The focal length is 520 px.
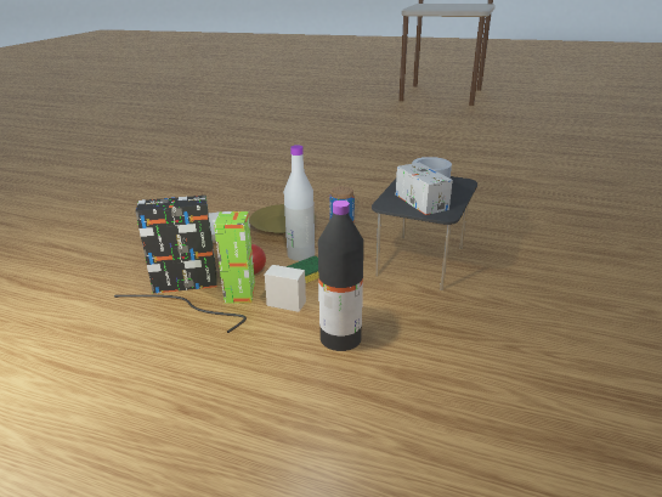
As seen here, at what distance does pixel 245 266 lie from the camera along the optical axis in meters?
1.181

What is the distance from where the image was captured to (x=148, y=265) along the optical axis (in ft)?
4.028

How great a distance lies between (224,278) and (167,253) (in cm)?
15.4

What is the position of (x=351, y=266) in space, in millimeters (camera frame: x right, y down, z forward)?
(38, 34, 983)

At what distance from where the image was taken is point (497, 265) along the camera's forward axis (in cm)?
137.3

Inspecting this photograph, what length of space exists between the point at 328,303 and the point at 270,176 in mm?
1022

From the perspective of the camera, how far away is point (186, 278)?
4.145 ft

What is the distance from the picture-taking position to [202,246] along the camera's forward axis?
1.230m

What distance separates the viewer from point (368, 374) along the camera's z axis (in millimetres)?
1013

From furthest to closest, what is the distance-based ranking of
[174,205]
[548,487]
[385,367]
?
[174,205] > [385,367] > [548,487]

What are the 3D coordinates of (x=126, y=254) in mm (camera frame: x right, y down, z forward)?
(-568, 17, 1439)

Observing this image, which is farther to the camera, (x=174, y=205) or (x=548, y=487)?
(x=174, y=205)

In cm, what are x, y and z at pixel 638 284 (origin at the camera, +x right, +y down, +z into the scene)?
(74.1, 8.8, 128.8)

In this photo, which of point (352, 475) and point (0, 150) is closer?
point (352, 475)

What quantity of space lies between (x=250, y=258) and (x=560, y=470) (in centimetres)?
75.0

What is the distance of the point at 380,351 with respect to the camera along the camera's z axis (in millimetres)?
1073

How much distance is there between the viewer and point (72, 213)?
1.684 meters

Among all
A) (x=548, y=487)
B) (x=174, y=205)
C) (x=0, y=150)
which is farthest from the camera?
(x=0, y=150)

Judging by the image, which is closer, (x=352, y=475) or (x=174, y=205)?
(x=352, y=475)

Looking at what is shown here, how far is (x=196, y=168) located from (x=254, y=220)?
59.2 cm

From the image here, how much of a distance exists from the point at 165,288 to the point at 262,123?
150.9 cm

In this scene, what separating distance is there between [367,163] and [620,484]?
1470 mm

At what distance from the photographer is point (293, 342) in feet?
3.615
